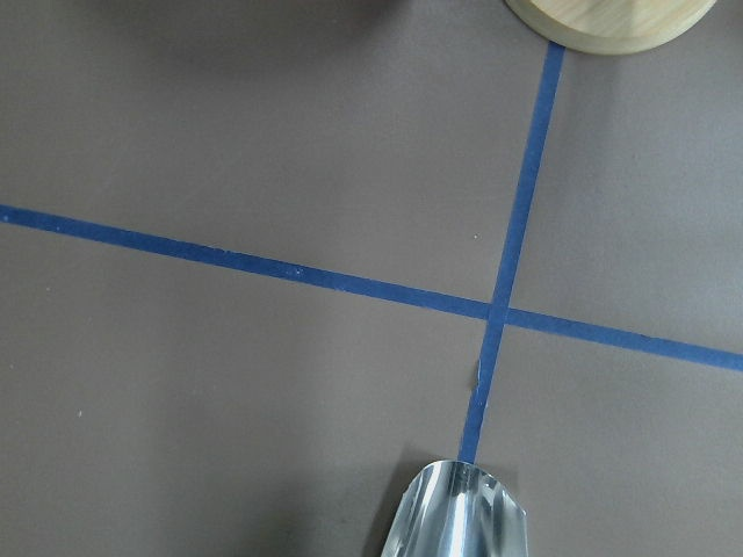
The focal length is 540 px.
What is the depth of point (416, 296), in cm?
31.4
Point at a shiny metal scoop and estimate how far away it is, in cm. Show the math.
Location: (455, 511)
Endpoints: (398, 508), (520, 508)
Size in the image = 520 - 398 = 122 px
Physical size ≈ 7.4 cm
Distance from the camera = focal length × physical size / size in the image = 540 × 7.4 / 122 = 32.8 cm
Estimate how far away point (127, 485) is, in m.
0.315
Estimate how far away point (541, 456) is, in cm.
31.9
